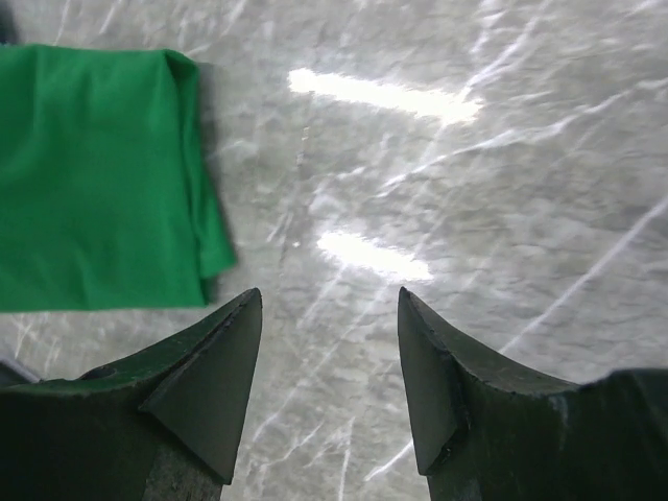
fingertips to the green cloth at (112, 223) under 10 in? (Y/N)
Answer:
Y
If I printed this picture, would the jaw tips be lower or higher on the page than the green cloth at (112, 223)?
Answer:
lower
